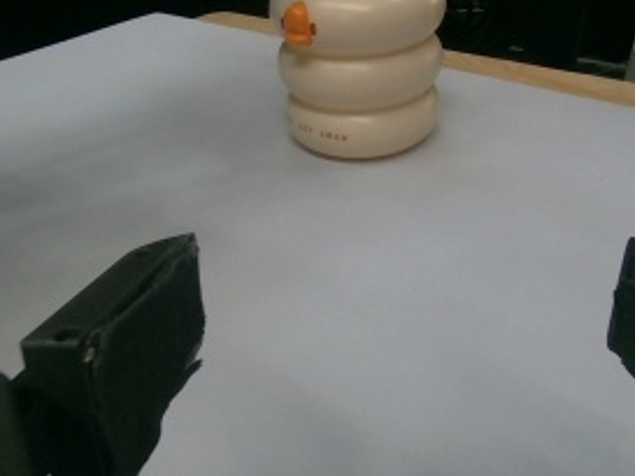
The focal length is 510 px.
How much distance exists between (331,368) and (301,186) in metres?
0.13

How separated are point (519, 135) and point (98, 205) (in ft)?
0.87

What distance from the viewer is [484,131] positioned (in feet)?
1.10

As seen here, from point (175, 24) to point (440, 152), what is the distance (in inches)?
16.69

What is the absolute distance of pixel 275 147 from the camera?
343mm

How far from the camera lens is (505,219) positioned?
0.843ft

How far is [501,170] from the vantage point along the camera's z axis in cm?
29.3

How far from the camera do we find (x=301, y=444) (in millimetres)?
173

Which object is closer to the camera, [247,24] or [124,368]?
[124,368]

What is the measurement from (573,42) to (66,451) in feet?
5.79

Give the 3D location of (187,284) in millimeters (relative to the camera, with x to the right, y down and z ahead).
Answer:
(-21, 8, 86)

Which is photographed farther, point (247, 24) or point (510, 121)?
point (247, 24)

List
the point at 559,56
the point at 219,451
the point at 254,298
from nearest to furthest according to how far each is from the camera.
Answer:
the point at 219,451, the point at 254,298, the point at 559,56

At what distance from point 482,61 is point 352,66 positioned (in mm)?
263

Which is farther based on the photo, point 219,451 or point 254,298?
point 254,298

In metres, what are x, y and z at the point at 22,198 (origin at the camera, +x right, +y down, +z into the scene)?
(-0.179, -0.024, 0.321)

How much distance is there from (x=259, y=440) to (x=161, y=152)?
0.765ft

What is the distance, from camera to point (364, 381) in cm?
19.0

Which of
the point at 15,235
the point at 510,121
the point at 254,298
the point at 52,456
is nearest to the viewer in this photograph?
the point at 52,456

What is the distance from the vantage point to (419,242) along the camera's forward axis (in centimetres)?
25.0

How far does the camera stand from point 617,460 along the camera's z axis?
0.15 meters

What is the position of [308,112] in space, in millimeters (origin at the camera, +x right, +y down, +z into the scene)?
(-5, -76, 308)

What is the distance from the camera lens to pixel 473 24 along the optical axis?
179.9cm
